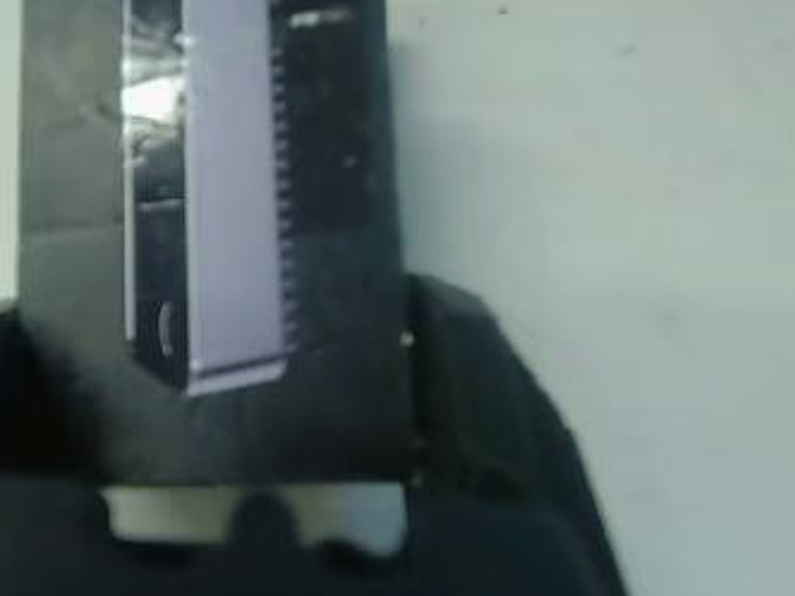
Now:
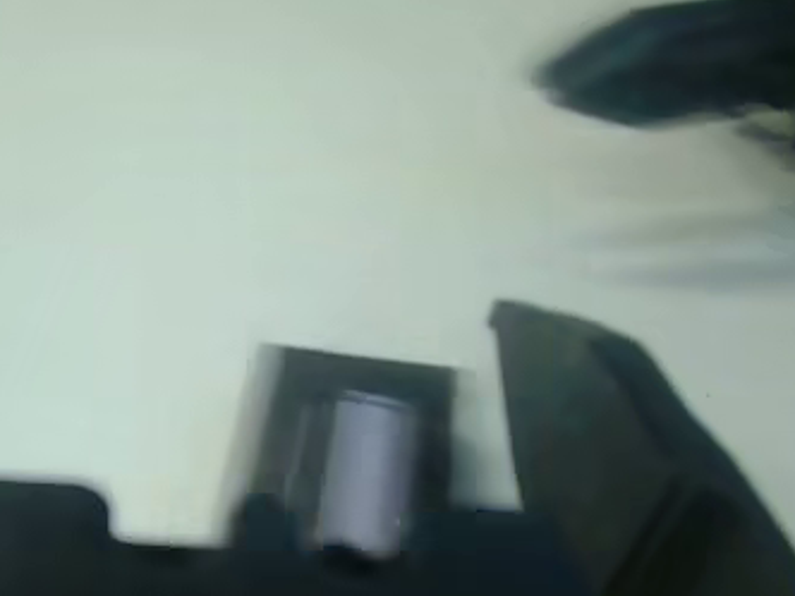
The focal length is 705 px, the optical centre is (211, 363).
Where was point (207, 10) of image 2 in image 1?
out of view
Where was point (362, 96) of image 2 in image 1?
out of view
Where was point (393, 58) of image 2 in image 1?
out of view
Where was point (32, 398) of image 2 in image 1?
out of view
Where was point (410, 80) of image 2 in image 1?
out of view
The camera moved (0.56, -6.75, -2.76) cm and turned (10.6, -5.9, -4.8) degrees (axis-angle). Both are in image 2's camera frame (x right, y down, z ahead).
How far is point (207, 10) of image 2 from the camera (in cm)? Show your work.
Same point in image 1: out of view, so can't triangulate
Depth ≈ 38.1 cm
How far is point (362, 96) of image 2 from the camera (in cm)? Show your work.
Same point in image 1: out of view, so can't triangulate
Depth ≈ 31.5 cm
